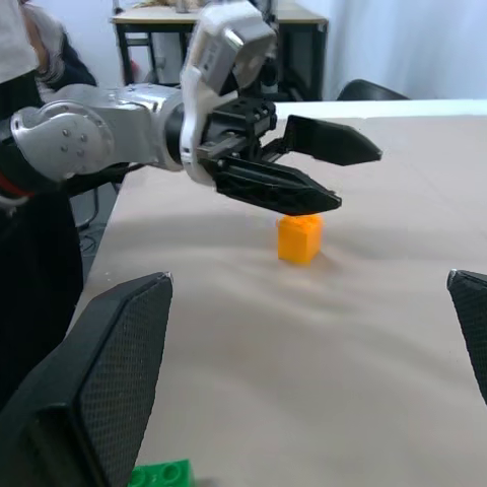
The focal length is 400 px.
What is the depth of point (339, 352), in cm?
27.4
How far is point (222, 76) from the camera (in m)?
0.237
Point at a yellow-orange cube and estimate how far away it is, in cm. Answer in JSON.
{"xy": [298, 237], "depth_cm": 34.2}
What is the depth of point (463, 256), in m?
0.370
